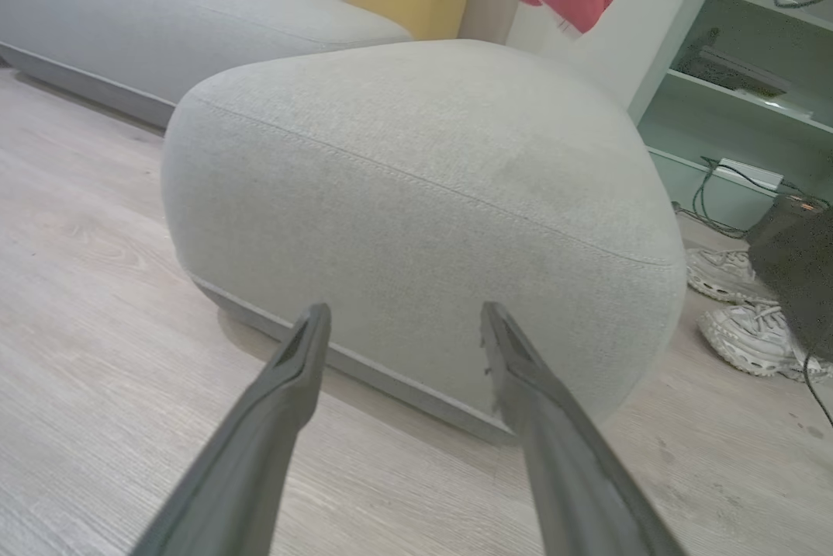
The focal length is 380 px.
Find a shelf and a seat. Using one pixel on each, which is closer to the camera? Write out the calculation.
Shelf: at (831, 134), depth ≈ 117.1 cm
Seat: at (419, 178), depth ≈ 34.4 cm
Compare the depths: 34.4 < 117.1
Closer to the camera: seat
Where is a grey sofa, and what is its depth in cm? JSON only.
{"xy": [154, 47], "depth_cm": 86.3}
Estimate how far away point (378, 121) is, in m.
0.380
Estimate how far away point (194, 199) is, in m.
0.426
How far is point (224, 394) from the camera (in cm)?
50.6
